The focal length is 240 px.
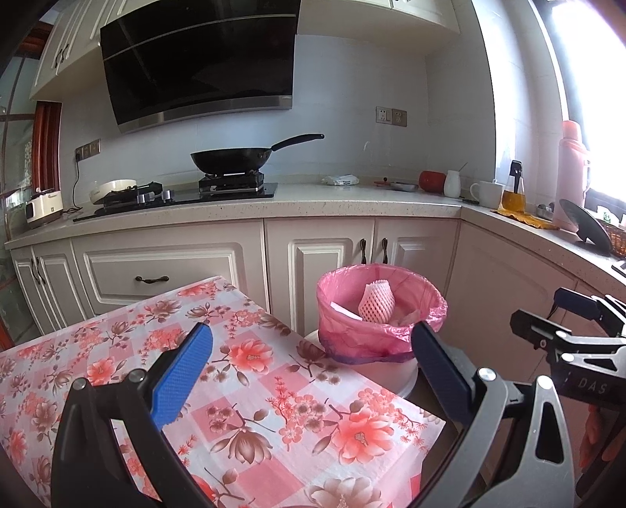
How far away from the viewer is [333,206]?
57.6cm

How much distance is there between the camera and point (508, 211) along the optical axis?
0.575 meters

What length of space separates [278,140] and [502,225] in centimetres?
96.8

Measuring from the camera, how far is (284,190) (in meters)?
0.811

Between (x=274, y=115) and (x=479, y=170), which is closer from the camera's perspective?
(x=479, y=170)

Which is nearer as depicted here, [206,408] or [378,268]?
[206,408]

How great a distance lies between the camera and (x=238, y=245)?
0.614 meters

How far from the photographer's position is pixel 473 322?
23.58 inches

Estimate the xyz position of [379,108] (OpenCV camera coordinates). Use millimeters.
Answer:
(338, -748, 1011)

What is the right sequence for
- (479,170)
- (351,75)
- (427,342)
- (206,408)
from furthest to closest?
(351,75) > (479,170) > (206,408) > (427,342)

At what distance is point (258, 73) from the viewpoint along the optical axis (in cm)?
76.3

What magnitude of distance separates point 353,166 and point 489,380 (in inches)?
45.96

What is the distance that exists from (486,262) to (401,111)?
90.6 centimetres

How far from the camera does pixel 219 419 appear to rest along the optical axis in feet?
0.796

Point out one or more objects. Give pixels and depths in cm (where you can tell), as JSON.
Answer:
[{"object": "pink bag", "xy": [364, 344], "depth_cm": 33.1}, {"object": "floral tablecloth", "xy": [274, 410], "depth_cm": 26.6}, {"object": "wok", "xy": [235, 156], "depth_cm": 70.4}, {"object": "pink foam fruit net", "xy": [376, 303]}]

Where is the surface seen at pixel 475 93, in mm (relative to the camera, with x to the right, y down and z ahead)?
(676, -678, 650)

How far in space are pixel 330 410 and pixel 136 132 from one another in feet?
4.656

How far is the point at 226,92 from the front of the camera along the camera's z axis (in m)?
0.806
